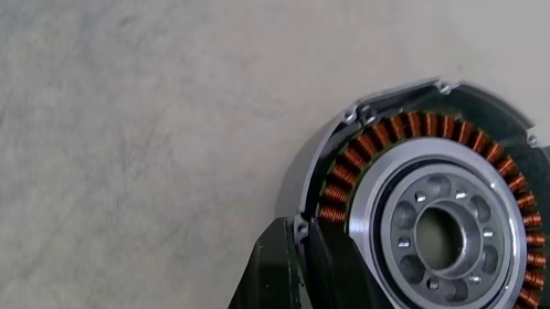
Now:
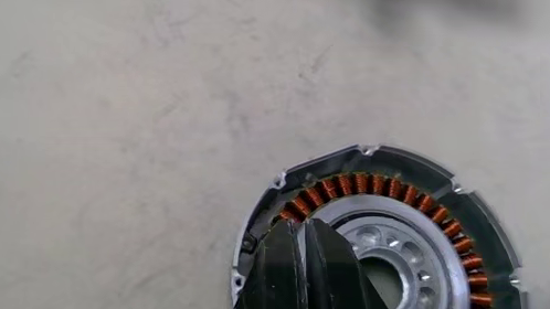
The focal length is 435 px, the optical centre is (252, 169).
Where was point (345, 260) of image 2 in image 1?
on the gripper
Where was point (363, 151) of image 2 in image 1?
moved
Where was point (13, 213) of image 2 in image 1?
out of view
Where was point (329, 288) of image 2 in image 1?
on the gripper
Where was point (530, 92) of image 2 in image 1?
out of view
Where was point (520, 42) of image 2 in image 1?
out of view
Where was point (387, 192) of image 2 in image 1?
moved
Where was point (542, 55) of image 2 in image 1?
out of view
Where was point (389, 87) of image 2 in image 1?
out of view
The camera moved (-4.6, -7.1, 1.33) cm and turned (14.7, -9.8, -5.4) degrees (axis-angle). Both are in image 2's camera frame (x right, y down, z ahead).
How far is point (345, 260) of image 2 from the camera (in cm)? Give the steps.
Same point in image 1: it moves with the camera, so can't triangulate
Estimated depth ≈ 7.7 cm
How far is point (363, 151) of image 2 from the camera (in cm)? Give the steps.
Same point in image 1: it moved, so can't triangulate
Estimated depth ≈ 14.8 cm
